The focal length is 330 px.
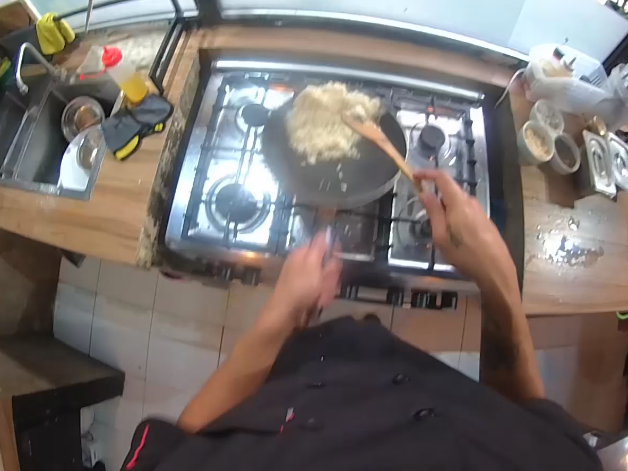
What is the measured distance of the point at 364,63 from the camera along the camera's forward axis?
31.77 inches

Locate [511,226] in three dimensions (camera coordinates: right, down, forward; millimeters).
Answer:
(510, -13, 734)

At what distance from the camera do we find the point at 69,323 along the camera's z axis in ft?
4.91

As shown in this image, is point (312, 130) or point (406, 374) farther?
point (312, 130)

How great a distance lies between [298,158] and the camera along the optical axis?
25.10 inches

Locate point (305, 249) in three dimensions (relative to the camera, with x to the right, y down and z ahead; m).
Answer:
(-0.012, 0.020, 0.454)

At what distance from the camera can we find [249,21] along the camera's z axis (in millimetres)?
768

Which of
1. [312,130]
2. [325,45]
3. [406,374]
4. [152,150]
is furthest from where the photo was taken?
[325,45]

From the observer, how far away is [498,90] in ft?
2.54

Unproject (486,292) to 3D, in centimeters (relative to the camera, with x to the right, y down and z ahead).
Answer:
(20.0, 6.9, 33.6)

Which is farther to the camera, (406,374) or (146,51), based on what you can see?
(146,51)

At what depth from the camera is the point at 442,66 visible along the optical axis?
30.45 inches

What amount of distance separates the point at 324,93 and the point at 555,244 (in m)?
0.69

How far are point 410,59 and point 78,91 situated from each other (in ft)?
3.54

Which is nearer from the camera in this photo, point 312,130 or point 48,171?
point 312,130

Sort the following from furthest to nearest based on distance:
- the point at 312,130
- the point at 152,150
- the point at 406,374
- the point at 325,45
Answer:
the point at 325,45
the point at 152,150
the point at 312,130
the point at 406,374

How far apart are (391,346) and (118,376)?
159.1 cm

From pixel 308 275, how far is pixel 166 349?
140.6cm

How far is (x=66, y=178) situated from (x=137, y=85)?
1.446 feet

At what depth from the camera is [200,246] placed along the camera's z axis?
2.558 ft

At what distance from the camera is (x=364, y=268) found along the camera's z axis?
0.75 metres

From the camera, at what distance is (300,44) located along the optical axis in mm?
802

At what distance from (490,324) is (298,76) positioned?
76.6cm
